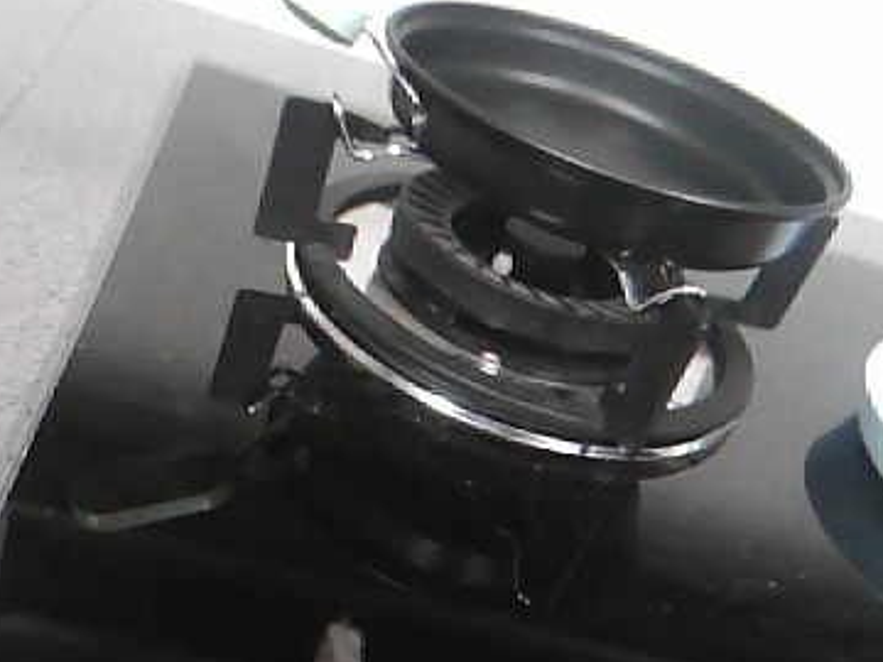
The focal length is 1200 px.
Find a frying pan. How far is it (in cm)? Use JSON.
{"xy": [621, 148], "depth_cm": 45.7}
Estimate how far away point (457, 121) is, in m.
0.363
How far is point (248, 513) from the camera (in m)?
0.326
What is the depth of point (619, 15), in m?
0.655
